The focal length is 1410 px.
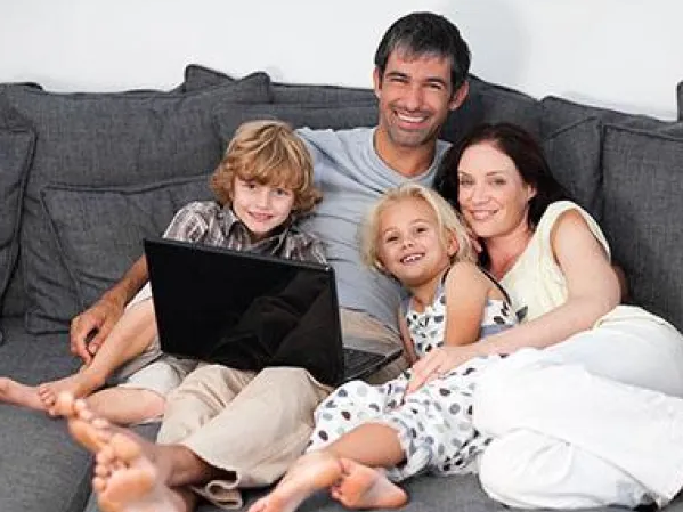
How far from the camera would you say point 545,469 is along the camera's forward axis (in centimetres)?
206

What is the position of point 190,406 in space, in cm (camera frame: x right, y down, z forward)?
(-25, 25, 231)

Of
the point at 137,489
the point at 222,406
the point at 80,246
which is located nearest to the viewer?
the point at 137,489

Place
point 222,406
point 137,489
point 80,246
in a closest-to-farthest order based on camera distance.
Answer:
point 137,489 < point 222,406 < point 80,246

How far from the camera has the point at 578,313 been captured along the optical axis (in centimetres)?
248

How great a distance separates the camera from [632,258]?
2.73 metres

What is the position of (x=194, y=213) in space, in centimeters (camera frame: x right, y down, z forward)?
(-28, -8, 268)

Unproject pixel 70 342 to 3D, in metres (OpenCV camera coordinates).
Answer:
(-0.54, 0.17, 2.83)

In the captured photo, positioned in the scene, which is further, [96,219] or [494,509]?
[96,219]

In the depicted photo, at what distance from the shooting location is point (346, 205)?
2826 millimetres

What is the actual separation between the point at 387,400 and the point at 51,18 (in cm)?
147

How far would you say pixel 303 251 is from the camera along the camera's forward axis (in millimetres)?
2710

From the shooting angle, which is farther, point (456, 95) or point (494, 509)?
point (456, 95)

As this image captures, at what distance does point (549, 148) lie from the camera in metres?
2.86

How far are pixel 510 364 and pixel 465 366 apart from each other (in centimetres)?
14

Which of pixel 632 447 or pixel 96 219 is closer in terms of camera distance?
pixel 632 447

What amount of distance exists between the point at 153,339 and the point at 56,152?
1.86ft

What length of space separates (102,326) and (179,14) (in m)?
0.93

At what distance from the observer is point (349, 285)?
271cm

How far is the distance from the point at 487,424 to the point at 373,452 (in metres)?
0.19

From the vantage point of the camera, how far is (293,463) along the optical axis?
2202 millimetres

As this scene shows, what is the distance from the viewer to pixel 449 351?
93.2 inches

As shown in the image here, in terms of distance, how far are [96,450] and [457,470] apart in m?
0.59
